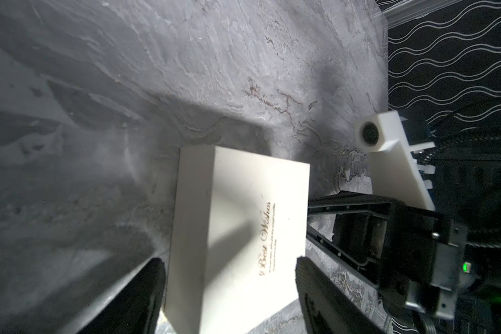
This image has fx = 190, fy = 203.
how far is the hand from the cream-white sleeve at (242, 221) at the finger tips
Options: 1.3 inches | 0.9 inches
0.9 inches

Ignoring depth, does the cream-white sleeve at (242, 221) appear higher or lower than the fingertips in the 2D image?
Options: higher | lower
higher

